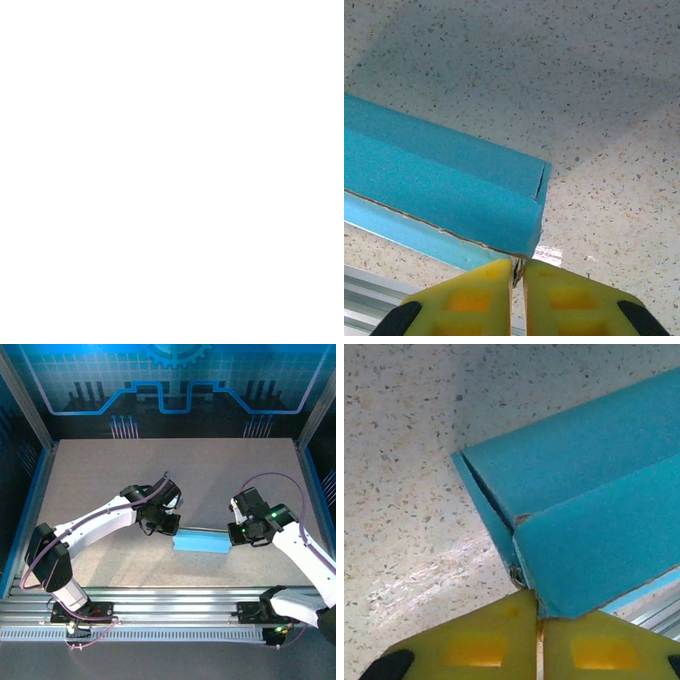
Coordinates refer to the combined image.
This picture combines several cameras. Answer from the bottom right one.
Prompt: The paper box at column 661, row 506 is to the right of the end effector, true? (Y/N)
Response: Y

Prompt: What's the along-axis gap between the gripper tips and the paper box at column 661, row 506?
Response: 1.8 centimetres from the fingertips.

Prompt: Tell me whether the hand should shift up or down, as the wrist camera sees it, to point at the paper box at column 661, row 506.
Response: Up, in its own frame.

